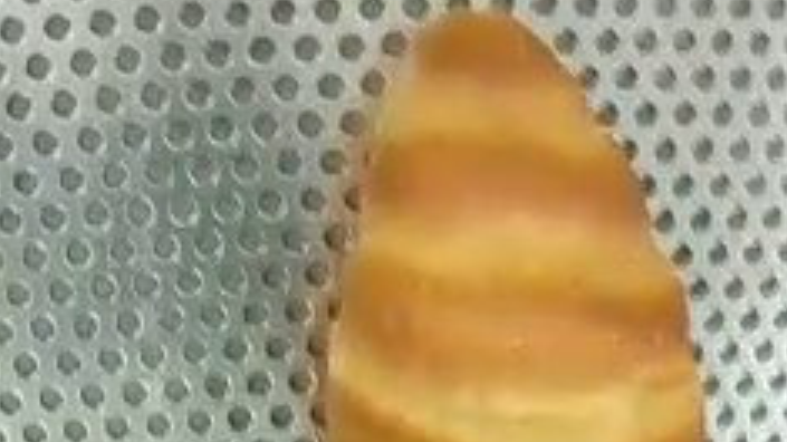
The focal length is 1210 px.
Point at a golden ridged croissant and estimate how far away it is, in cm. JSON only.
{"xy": [514, 393], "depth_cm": 18.8}
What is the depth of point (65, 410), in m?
0.232
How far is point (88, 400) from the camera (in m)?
0.234
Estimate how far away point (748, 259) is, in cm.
23.5
